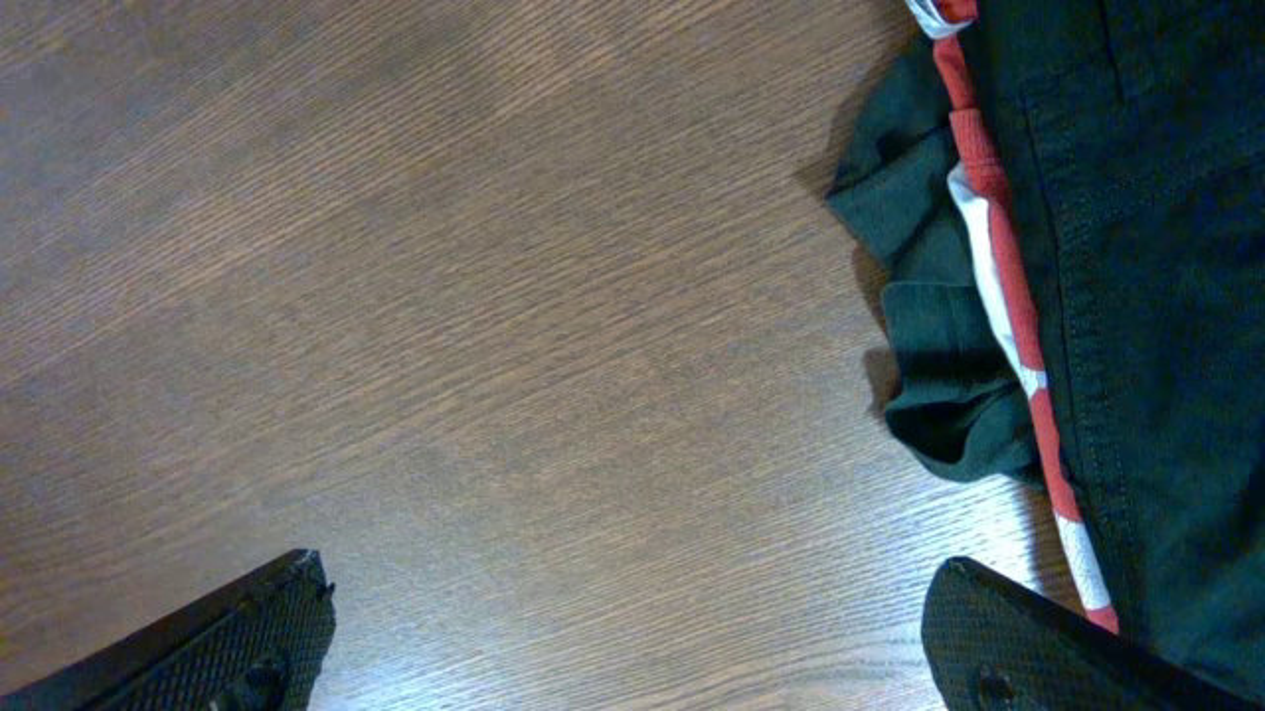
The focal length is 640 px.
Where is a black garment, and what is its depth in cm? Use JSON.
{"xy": [959, 417], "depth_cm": 23.9}
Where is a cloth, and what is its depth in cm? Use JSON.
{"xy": [995, 245], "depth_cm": 21.9}
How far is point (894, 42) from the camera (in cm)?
23.5
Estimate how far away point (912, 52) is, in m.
0.23
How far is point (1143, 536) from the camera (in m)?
0.21
